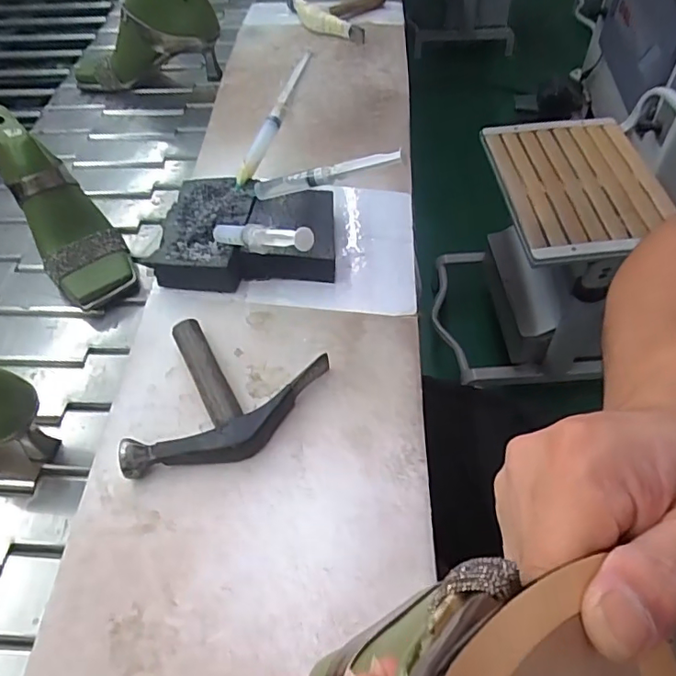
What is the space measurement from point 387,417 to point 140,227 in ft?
1.328

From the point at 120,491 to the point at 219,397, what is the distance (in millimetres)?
97

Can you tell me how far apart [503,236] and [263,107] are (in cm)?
72.0

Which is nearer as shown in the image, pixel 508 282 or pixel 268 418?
pixel 268 418

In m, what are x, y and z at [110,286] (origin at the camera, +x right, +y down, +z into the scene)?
(-0.237, -0.054, 0.567)

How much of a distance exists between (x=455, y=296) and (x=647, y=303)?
1150mm

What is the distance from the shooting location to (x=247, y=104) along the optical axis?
705mm

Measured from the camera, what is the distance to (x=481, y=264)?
55.65 inches

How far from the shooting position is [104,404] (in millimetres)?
506

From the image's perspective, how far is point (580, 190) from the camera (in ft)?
3.329

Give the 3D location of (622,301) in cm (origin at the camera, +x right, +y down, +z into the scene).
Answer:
(17.9, -2.3, 34.2)

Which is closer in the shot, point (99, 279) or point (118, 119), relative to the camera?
point (99, 279)

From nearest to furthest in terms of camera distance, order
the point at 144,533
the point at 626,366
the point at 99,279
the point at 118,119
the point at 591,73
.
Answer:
the point at 626,366
the point at 144,533
the point at 99,279
the point at 118,119
the point at 591,73

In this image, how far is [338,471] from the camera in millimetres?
401

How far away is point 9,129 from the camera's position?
559 mm

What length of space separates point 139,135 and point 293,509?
632 mm

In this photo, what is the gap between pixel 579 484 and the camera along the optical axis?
0.571ft

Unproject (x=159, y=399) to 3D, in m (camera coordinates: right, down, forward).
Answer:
(-0.145, 0.050, 0.441)

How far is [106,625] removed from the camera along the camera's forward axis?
0.343m

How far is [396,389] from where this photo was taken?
44.2 cm

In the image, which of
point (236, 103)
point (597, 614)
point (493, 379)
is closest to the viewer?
point (597, 614)

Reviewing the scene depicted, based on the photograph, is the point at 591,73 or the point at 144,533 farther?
the point at 591,73

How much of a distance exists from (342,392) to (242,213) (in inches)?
8.09
